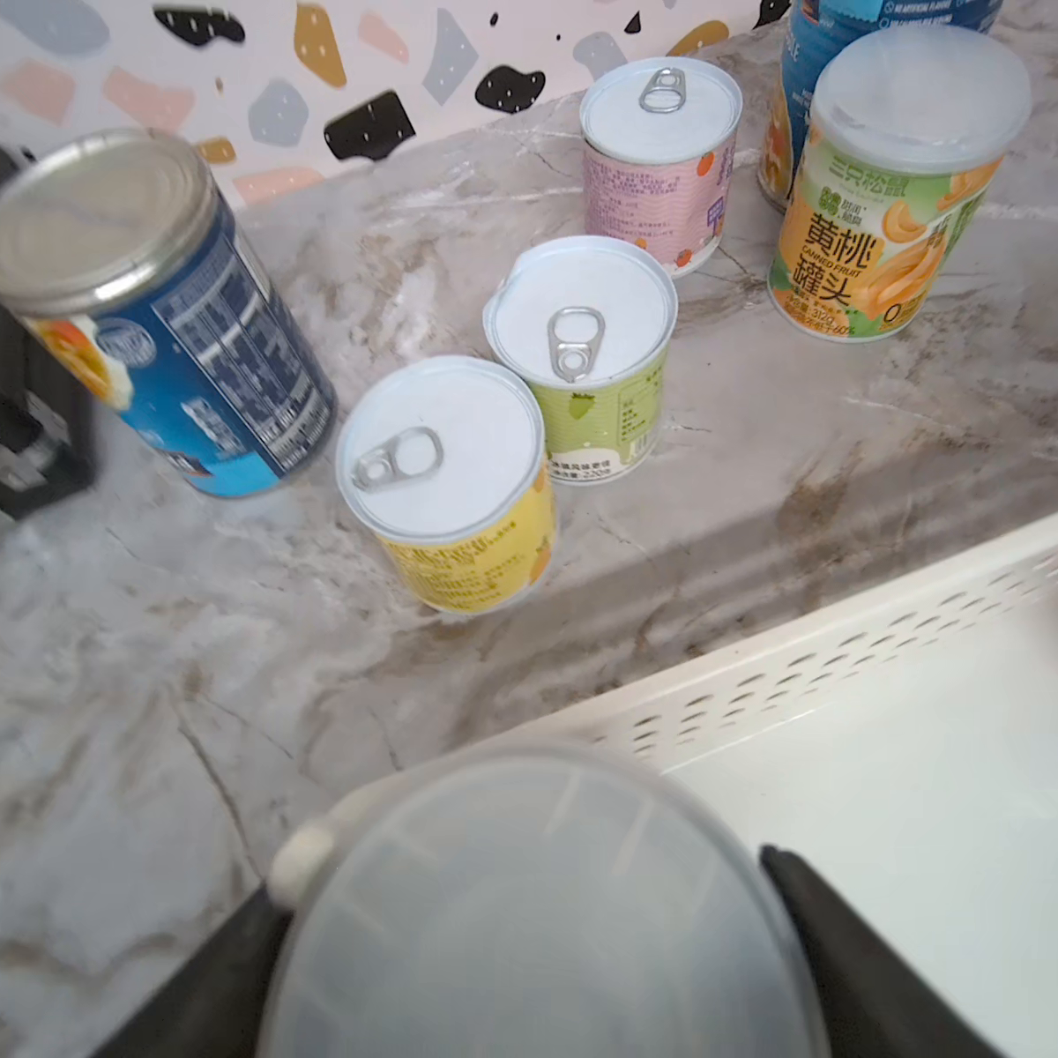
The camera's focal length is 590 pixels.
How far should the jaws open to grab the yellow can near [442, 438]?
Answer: Probably around 0.067 metres.
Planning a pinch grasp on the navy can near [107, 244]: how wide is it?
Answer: That'd be about 0.076 metres.
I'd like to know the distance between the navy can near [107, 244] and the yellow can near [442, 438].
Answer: Looks like 0.124 metres.
